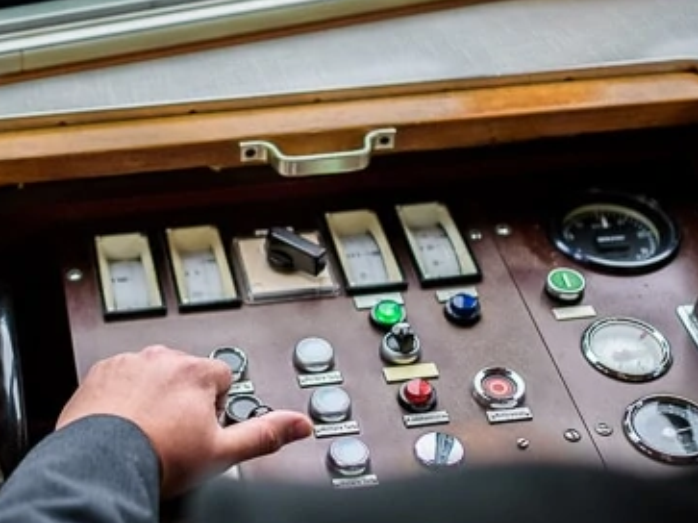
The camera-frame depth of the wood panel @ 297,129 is 5.9 ft.
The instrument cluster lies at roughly 5.6 ft from the camera.
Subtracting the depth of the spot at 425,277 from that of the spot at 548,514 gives -2.3 ft.
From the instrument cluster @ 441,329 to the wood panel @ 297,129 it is 0.7 ft.
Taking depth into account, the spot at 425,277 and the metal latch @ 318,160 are 0.5 ft apart.
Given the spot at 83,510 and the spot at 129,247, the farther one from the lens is the spot at 129,247.
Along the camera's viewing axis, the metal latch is 5.9 ft out.
